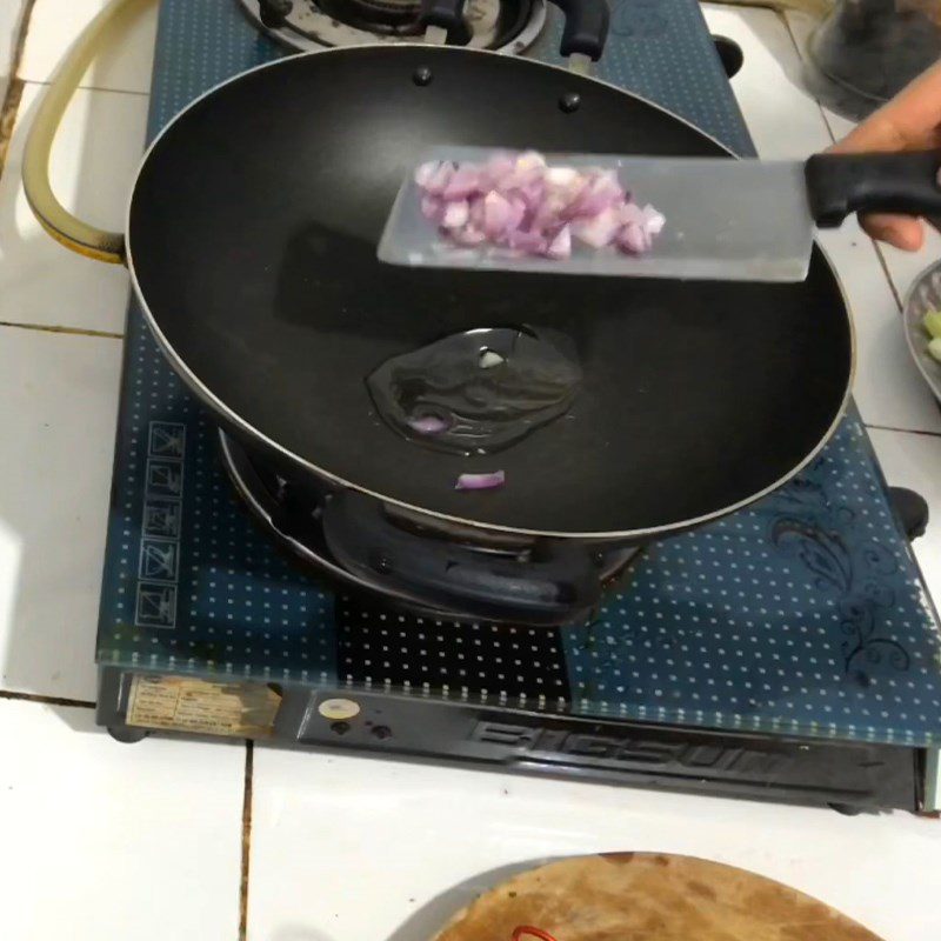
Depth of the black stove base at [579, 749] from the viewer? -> 77.5 centimeters
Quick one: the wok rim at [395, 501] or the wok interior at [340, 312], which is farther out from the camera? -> the wok interior
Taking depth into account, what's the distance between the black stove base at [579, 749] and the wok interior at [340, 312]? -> 23.1 centimeters
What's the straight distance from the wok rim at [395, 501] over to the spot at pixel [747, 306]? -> 25.5 centimeters
